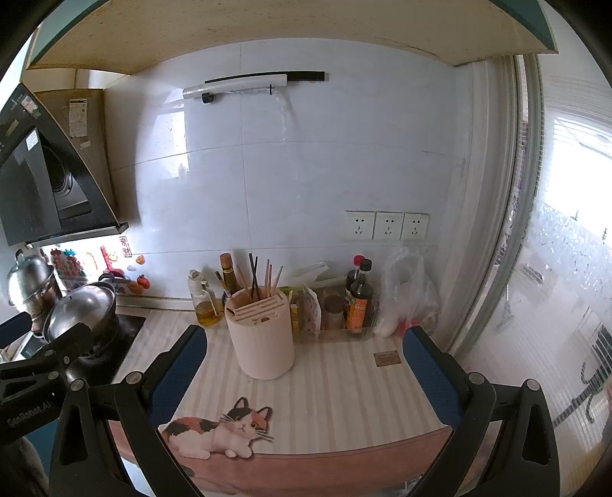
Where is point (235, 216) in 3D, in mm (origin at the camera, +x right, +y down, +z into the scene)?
(-193, -117, 616)

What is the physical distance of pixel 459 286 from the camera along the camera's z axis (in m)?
0.594

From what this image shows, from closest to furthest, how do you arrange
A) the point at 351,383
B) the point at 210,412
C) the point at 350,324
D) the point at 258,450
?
the point at 258,450 < the point at 210,412 < the point at 351,383 < the point at 350,324

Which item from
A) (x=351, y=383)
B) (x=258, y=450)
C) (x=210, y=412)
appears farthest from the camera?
(x=351, y=383)

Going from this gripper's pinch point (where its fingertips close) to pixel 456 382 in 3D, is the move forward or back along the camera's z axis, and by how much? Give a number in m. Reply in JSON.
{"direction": "back", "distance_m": 0.063}

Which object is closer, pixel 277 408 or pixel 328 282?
pixel 277 408

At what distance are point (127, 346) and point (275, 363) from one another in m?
0.519

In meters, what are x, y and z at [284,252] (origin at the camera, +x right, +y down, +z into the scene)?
(-0.065, -0.019, 0.679)

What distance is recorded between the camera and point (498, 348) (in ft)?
1.566

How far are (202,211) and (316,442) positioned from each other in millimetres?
641

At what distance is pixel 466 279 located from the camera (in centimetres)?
57.8

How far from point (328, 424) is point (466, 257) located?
55.3 centimetres

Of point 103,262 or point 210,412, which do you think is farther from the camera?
point 103,262

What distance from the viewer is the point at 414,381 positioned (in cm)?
51.6

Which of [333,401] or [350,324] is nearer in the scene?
[333,401]

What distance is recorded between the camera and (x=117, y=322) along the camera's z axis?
59.2cm

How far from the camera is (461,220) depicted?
55.4cm

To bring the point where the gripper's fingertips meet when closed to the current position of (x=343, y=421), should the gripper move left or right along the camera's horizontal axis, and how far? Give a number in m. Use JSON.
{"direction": "right", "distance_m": 0.081}

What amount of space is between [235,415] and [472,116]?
950mm

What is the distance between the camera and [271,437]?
40.4cm

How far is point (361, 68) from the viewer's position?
1.414ft

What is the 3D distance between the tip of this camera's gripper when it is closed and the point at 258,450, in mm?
453

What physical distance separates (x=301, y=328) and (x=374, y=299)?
22.1cm

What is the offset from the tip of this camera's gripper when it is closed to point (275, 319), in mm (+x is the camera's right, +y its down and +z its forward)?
(-64, 86, 341)

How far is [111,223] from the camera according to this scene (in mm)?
508

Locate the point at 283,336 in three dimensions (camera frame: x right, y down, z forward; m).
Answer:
(-0.053, 0.171, 0.504)

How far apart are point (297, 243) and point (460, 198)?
19.37 inches
